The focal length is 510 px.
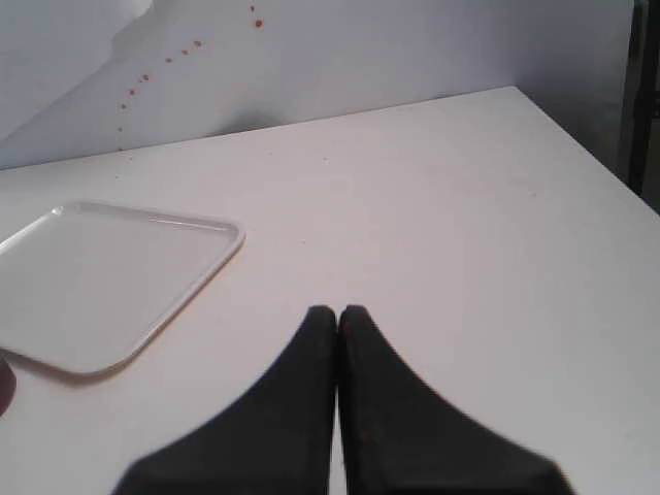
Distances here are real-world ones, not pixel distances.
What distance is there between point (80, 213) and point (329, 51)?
1.198 ft

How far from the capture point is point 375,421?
69mm

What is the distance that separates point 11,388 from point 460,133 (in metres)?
0.51

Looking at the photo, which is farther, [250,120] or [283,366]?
[250,120]

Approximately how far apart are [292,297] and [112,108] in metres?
0.45

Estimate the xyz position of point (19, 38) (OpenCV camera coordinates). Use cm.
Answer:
(-38.6, -23.3, 63.6)

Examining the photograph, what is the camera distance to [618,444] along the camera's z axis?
270 mm

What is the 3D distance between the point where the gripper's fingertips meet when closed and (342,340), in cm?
2.4

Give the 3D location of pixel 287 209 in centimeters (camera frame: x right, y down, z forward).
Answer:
(-4.4, -1.7, 52.3)

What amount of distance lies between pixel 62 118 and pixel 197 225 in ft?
1.09

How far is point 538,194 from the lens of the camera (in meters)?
0.48

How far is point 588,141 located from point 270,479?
0.81m

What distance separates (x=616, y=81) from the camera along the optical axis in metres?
0.70

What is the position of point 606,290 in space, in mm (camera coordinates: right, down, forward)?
(196, 45, 363)

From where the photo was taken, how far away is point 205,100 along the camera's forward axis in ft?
2.30

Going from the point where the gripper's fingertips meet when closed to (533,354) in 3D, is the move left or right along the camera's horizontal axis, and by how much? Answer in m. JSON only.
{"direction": "right", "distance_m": 0.128}

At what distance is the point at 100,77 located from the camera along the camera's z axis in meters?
0.67

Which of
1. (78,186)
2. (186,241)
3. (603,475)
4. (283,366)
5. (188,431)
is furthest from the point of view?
(78,186)

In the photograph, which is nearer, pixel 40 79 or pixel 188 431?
pixel 188 431

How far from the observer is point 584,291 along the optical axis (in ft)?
1.20

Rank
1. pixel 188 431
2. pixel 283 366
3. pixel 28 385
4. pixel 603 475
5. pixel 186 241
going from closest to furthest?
pixel 283 366, pixel 603 475, pixel 188 431, pixel 28 385, pixel 186 241

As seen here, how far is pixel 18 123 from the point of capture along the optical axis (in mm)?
704

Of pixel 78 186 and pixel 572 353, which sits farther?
pixel 78 186

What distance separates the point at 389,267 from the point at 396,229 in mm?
56

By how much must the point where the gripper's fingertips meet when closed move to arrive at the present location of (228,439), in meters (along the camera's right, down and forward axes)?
(-0.014, -0.008, -0.058)

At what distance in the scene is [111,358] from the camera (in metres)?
0.38

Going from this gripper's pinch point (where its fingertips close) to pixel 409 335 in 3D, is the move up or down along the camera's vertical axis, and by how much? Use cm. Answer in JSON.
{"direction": "down", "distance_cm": 4.2}
